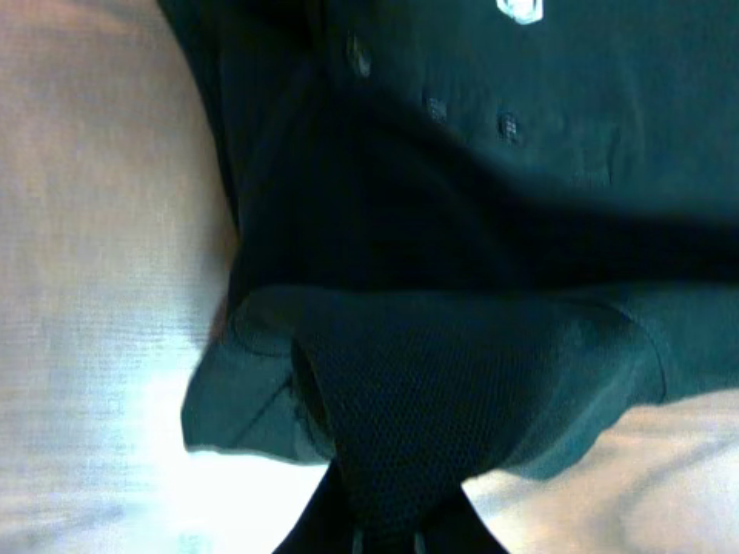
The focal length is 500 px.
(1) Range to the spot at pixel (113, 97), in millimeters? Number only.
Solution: 182
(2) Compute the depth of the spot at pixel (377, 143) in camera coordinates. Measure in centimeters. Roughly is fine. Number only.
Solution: 20
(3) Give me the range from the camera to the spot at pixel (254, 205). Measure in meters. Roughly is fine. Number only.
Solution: 0.19
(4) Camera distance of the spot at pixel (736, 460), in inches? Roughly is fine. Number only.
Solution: 10
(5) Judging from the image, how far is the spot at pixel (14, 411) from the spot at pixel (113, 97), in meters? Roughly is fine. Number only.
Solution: 0.12
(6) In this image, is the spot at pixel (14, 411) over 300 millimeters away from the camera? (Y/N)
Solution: N.
